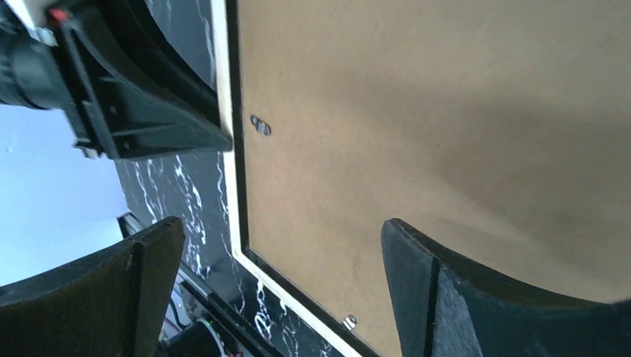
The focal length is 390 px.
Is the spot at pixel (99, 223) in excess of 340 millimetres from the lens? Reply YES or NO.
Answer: YES
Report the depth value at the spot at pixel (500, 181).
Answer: The depth is 157 millimetres.
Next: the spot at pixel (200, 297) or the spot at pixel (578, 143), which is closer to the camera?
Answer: The spot at pixel (578, 143) is nearer.
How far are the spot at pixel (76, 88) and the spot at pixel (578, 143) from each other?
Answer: Looks like 263 millimetres.
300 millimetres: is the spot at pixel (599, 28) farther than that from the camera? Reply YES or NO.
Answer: NO
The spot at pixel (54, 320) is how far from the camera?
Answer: I'd estimate 68 millimetres.
